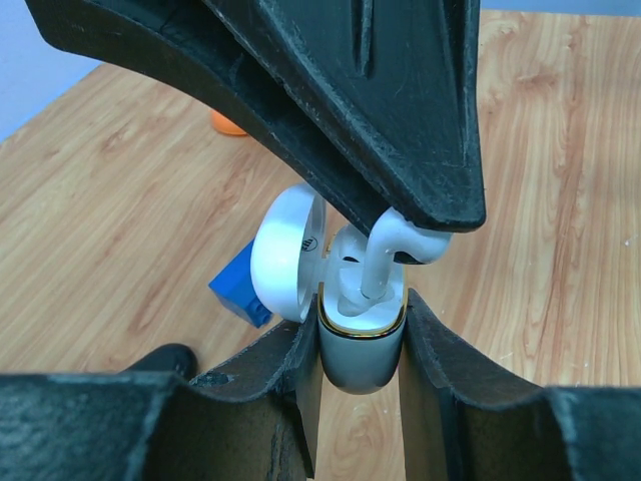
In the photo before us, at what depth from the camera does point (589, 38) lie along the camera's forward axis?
483 millimetres

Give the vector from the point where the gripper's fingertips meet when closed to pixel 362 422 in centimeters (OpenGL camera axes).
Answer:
(1.1, -9.6, -12.3)

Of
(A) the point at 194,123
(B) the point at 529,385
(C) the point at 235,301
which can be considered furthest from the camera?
(A) the point at 194,123

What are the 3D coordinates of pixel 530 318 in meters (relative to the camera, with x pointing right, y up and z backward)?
(0.147, -0.055, -0.289)

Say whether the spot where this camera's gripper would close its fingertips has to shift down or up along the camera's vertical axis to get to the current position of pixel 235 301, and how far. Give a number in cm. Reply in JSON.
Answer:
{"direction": "down", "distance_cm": 2.4}

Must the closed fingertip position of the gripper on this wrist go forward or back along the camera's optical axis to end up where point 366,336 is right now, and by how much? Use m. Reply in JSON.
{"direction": "back", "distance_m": 0.049}

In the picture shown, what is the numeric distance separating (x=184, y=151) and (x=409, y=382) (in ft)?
1.442

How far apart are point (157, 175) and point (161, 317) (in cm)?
17.7

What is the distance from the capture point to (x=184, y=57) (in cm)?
11.0

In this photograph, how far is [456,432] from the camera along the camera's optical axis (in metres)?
0.055

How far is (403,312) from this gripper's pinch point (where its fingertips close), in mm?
43

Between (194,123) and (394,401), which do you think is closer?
(394,401)

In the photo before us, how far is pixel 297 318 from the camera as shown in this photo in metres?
0.105

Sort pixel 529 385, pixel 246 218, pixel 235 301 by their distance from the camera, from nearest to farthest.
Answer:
1. pixel 529 385
2. pixel 235 301
3. pixel 246 218

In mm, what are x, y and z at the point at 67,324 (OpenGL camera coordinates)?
(-203, -68, -371)

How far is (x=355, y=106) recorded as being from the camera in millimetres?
79

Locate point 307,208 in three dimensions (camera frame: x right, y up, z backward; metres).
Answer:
(-0.003, 0.008, -0.107)

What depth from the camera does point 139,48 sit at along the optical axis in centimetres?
11.7

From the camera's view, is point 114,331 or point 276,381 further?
point 114,331

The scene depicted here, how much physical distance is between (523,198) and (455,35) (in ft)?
0.999

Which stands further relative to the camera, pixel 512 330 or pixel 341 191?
pixel 512 330

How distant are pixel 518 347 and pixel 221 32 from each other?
0.262m

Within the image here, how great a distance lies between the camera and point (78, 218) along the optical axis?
452mm

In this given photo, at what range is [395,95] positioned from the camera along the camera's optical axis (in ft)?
0.264

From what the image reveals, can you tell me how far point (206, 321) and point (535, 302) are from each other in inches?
9.70

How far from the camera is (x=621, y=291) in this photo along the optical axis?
0.285m

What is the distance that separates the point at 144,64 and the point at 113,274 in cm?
31.3
